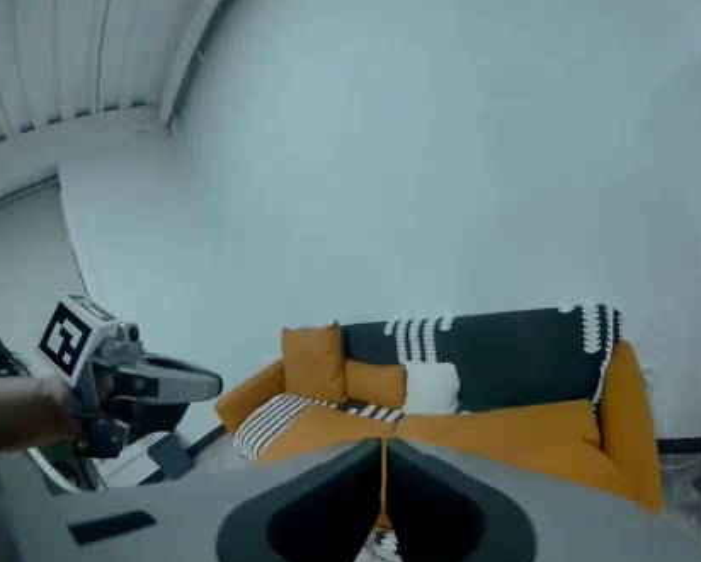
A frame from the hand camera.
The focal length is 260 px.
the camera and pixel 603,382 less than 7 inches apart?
Nope.
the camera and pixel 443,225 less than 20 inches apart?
Nope.
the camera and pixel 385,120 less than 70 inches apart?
Yep.
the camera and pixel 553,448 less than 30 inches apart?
Yep.
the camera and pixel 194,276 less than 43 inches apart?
Nope.
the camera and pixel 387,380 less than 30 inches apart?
Nope.
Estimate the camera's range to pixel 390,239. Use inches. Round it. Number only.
37
